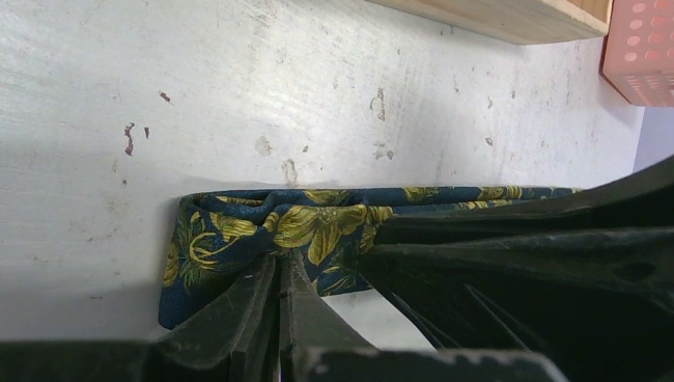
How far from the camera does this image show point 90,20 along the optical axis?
0.356 feet

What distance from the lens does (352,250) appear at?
17.1 centimetres

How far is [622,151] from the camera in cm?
61.3

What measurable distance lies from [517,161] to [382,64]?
0.595ft

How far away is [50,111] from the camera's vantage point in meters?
0.104

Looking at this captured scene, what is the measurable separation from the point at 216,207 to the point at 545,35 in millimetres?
234

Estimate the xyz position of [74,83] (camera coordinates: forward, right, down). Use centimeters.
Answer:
(10.7, -6.6, -2.7)

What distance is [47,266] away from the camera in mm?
106

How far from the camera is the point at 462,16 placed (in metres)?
0.221

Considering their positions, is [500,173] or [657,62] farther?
[657,62]

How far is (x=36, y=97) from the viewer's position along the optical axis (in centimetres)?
10.1

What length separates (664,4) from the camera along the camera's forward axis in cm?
44.2

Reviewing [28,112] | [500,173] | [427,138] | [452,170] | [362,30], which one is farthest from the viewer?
[500,173]

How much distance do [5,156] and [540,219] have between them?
0.531 ft

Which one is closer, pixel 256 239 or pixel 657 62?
pixel 256 239

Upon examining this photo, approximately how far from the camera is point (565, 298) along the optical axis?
0.445ft

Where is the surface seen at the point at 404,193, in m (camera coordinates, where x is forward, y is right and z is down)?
(0.205, 0.030, 0.001)

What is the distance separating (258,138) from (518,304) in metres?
0.100

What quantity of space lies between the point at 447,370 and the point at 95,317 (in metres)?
0.115

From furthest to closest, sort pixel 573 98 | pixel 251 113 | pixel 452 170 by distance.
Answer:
pixel 573 98 → pixel 452 170 → pixel 251 113

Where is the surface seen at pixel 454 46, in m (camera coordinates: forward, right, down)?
(0.249, 0.062, -0.077)

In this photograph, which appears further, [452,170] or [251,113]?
[452,170]

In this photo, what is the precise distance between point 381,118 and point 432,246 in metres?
0.074
